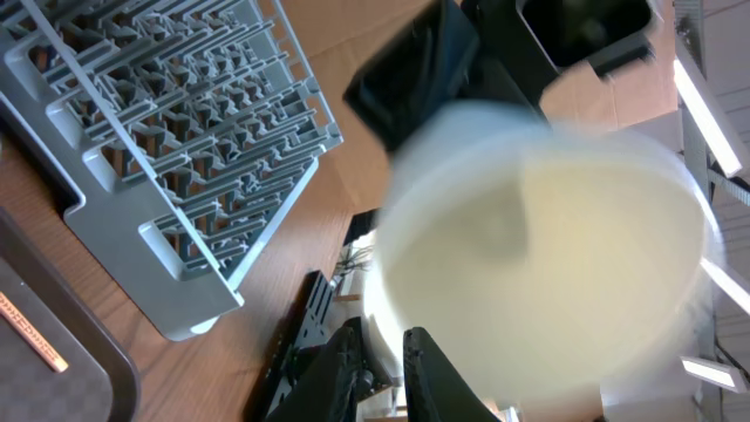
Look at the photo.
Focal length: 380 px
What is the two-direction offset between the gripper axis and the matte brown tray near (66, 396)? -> 0.238 meters left, 0.182 meters down
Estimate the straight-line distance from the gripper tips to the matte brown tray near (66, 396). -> 0.325 meters
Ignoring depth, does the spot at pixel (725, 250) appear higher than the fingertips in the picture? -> yes
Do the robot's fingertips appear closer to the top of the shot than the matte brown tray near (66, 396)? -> yes
